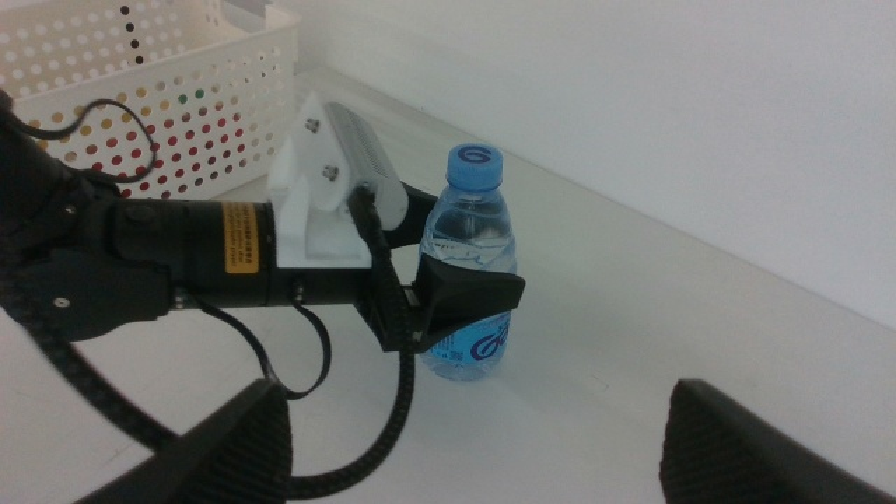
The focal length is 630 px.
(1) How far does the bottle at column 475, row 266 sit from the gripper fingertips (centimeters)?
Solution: 25 cm
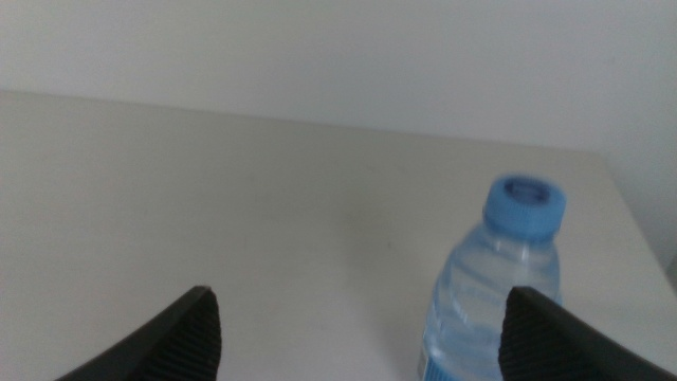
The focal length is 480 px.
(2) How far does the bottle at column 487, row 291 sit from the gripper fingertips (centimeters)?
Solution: 10 cm
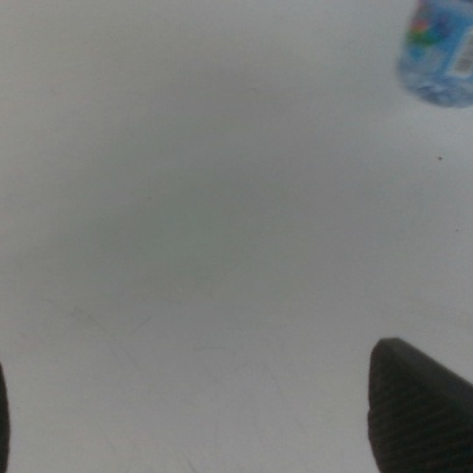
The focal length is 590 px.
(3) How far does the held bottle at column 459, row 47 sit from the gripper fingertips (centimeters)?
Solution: 33 cm
